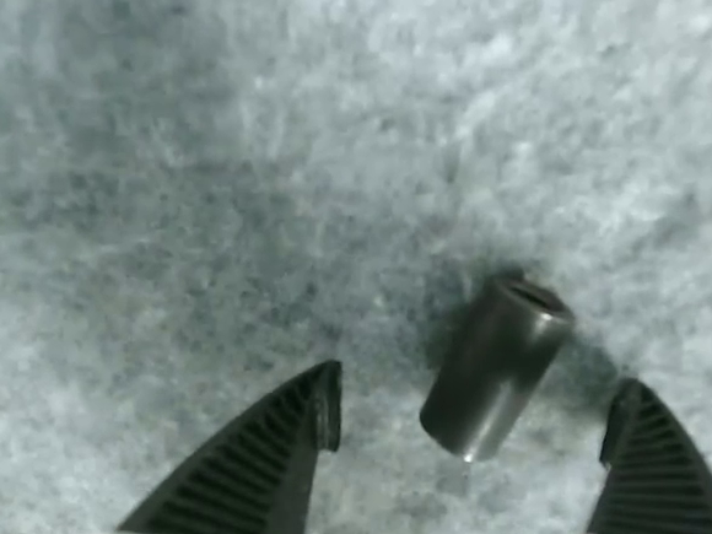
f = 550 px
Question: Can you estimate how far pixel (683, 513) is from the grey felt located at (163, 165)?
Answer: Approx. 11.4 cm.

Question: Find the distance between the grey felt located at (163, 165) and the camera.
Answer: Approx. 12.1 cm.

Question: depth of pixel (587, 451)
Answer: Approx. 11.8 cm.

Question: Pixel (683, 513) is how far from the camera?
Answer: Approx. 7.9 cm.

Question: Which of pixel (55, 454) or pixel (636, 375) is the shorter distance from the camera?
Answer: Pixel (636, 375).

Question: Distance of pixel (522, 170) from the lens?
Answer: Approx. 10.8 cm.

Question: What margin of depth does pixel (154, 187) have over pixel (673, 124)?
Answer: Approx. 2.1 cm.

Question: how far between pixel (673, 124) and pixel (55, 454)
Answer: Approx. 15.9 cm.

